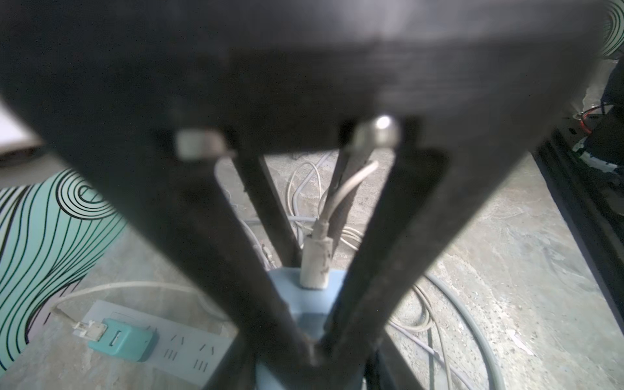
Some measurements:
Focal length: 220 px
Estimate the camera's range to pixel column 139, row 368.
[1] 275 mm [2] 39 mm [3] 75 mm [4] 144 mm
1
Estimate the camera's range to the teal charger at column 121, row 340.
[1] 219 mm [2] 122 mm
1
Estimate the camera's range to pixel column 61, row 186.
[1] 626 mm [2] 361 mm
2
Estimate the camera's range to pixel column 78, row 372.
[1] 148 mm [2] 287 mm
2
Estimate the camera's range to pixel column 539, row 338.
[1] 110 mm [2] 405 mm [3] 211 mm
3
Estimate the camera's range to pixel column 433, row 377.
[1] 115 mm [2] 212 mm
2
